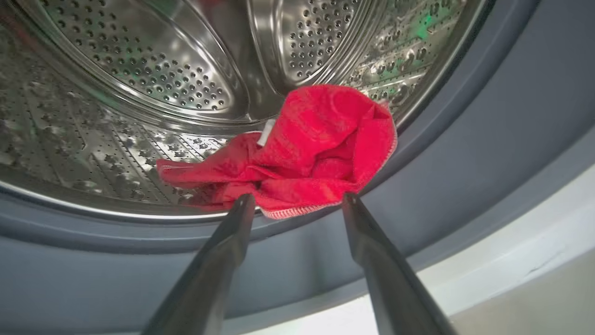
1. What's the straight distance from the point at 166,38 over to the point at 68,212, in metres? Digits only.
0.295
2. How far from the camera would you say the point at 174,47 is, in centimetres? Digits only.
32.2
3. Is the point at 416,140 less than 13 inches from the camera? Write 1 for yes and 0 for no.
1
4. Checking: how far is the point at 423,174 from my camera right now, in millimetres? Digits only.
141
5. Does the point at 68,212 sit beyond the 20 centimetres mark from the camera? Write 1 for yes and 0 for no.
0
